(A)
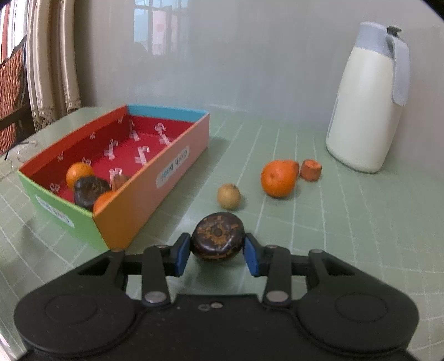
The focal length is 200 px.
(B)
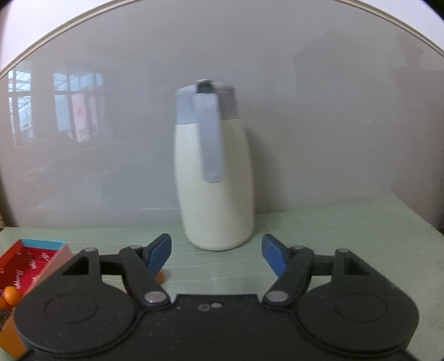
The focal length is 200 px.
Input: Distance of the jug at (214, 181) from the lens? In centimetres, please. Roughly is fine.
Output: The range from the camera to the jug at (214, 181) is 25 centimeters.
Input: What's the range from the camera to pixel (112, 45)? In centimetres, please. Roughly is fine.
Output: From where the picture was taken, pixel (112, 45) is about 33 centimeters away.
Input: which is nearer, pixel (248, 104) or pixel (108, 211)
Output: For pixel (248, 104) versus pixel (108, 211), closer to the camera is pixel (248, 104).
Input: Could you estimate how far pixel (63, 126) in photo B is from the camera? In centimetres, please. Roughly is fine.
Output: The camera sees pixel (63, 126) in photo B at a depth of 39 centimeters.
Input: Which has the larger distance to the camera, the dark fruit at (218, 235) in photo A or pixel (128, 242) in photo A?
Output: Between the dark fruit at (218, 235) in photo A and pixel (128, 242) in photo A, the greater distance from the camera belongs to pixel (128, 242) in photo A.
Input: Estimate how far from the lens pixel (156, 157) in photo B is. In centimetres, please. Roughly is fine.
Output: Seen from the camera, pixel (156, 157) in photo B lies at a depth of 42 centimeters.
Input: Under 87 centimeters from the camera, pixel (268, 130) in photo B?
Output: yes
